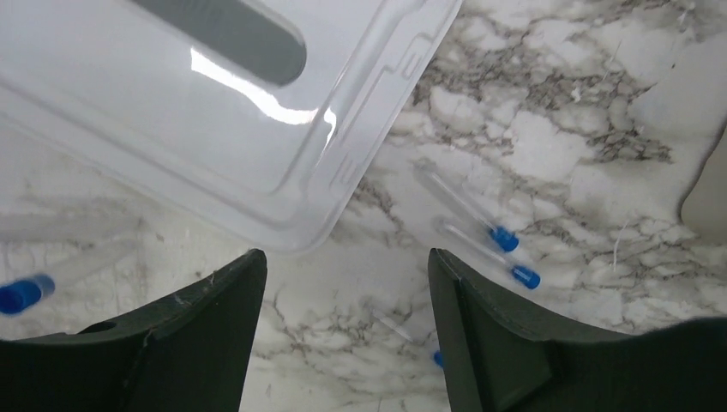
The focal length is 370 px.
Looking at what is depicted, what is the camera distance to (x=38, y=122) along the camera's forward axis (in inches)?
8.00

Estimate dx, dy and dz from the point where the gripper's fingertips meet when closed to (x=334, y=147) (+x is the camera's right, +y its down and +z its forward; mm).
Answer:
(-12, -57, 73)

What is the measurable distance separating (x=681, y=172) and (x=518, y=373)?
289 mm

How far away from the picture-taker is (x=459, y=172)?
24.8 centimetres

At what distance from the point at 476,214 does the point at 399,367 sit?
0.409ft

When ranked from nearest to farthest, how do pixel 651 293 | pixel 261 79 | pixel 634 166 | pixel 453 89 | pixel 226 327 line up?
1. pixel 226 327
2. pixel 261 79
3. pixel 453 89
4. pixel 634 166
5. pixel 651 293

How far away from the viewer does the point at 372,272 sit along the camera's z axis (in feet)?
0.835

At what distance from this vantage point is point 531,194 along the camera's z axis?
0.841ft

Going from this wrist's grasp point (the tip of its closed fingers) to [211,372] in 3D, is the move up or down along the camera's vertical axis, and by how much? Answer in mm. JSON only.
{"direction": "down", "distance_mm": 22}

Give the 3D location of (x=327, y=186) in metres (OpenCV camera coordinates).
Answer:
(-0.024, -0.015, 0.228)

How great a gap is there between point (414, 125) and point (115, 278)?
8.48 inches

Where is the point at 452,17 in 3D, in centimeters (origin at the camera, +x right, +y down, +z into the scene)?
(5.0, -11.4, 21.7)

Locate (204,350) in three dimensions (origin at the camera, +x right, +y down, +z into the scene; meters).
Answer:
(-0.039, 0.034, 0.088)

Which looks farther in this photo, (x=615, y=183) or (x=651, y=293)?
(x=651, y=293)

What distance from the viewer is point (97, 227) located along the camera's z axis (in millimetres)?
229

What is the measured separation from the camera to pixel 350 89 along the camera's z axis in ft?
0.711

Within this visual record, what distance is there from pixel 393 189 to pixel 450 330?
0.466 feet

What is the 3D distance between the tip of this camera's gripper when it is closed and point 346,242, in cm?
9.9

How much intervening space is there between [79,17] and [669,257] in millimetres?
414

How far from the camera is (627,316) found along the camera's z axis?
0.933 ft

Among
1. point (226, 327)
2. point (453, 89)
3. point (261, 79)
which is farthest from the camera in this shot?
point (453, 89)

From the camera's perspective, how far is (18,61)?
0.643 feet

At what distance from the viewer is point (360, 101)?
21.9 cm

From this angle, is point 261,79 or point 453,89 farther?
point 453,89

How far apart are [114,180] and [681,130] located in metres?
0.381

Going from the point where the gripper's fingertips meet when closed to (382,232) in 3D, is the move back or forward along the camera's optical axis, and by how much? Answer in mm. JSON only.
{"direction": "forward", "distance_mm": 101}

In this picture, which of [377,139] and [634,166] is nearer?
[377,139]
